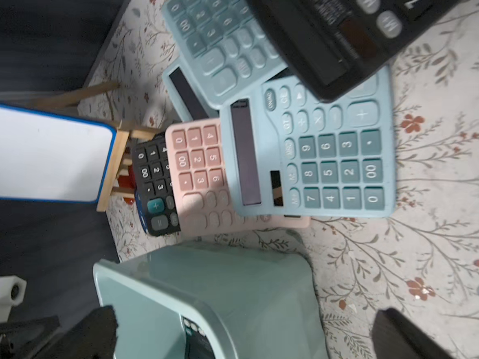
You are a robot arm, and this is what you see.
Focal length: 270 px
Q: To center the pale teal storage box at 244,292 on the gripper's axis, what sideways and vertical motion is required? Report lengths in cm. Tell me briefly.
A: You'd move 0.4 cm to the left and 10.6 cm down.
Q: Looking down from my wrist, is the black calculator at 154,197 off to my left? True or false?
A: true
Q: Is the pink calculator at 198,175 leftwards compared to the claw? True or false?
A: true
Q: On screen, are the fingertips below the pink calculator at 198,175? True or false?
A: True.
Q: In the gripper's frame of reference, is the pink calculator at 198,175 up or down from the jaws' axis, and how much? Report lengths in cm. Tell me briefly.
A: The gripper should go 5.2 cm down.
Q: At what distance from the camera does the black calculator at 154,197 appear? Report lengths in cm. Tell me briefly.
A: That's 36.4 cm.
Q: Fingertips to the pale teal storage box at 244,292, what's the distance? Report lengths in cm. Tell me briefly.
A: Estimated at 14.7 cm.
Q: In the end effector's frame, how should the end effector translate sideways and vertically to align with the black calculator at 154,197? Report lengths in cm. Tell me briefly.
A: You'd move 12.6 cm to the left and 10.9 cm down.
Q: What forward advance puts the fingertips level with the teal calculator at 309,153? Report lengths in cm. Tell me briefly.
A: I'd say 16.0 cm.
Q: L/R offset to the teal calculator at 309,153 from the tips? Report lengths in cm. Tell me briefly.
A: Maybe 5.3 cm to the right.
